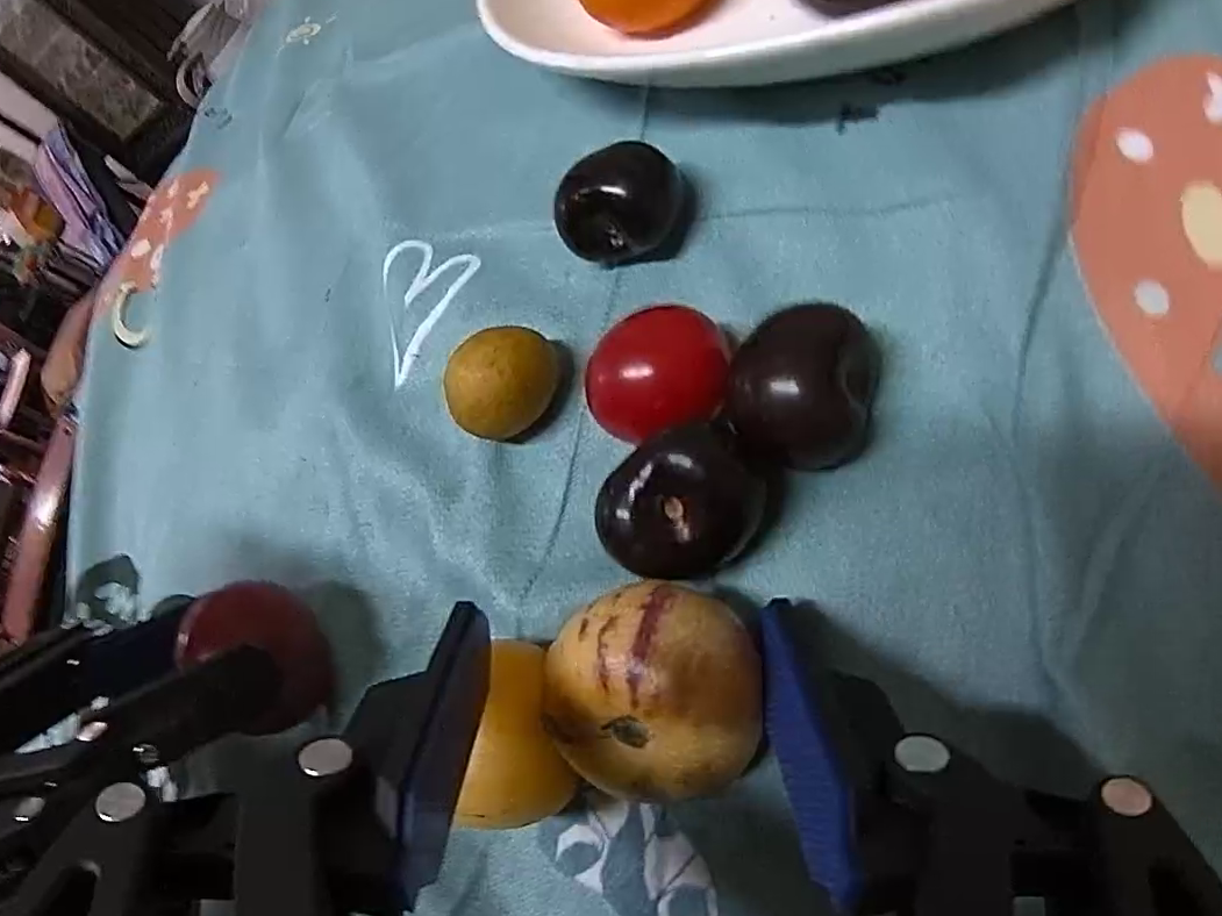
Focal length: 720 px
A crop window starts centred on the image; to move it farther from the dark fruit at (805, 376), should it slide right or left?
left

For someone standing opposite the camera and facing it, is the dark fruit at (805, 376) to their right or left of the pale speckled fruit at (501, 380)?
left

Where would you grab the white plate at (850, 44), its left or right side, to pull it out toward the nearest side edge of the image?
right

